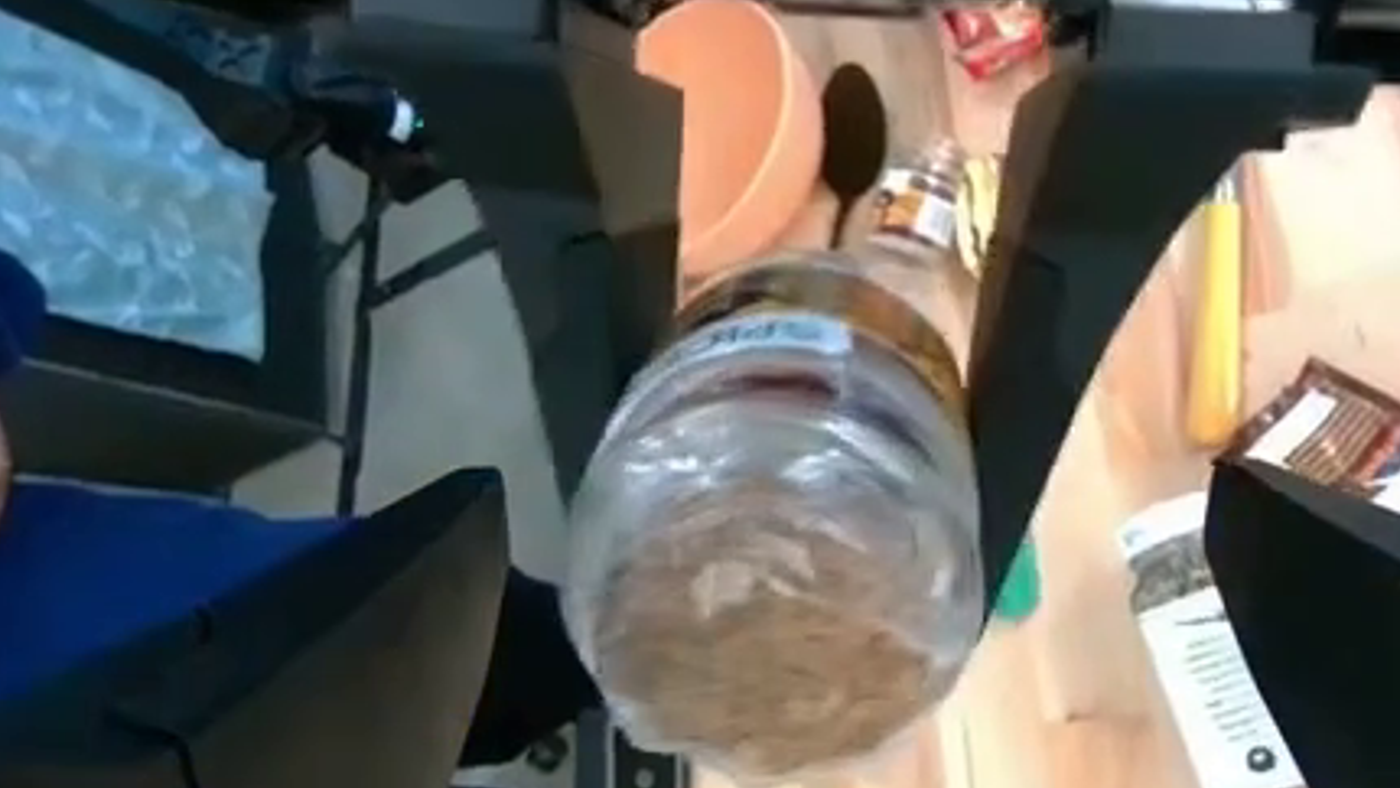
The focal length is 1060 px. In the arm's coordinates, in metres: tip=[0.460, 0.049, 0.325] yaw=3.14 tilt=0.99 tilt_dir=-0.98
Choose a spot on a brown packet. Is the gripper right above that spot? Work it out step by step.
Brown packet: pixel (1333, 431)
Going straight down, the gripper lands at: (885, 521)
Error right in the picture ≈ -0.016 m (measured in the arm's xy plane; from this camera angle, the point appears right of the landing spot)
Error up in the picture ≈ 0.087 m
Picture right, in the arm's axes = (cos(yaw), sin(yaw)) = (cos(3.14), sin(3.14)) = (-1.000, 0.002)
Picture up, in the arm's axes = (-sin(yaw), cos(yaw)) = (-0.002, -1.000)
Move = error right × picture right + error up × picture up = -0.016 × (-1.000, 0.002) + 0.087 × (-0.002, -1.000) = (0.016, -0.087) m
New position = tip + move = (0.460, 0.049) + (0.016, -0.087) = (0.476, -0.038) m
Length of the move = √(0.016² + (-0.087)²) = 0.088 m
Lined up (within 0.02 m)? 0.088 ≥ 0.02, so no
